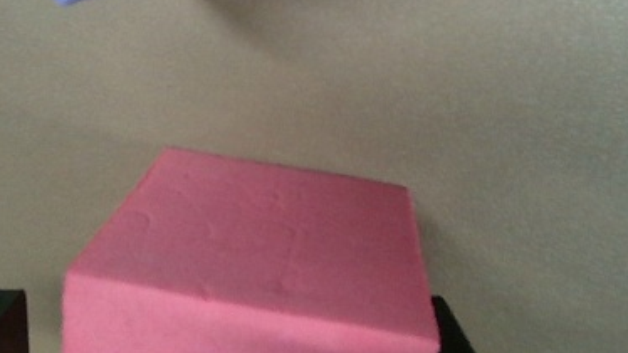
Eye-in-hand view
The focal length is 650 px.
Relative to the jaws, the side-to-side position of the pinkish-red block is one centimetre right.
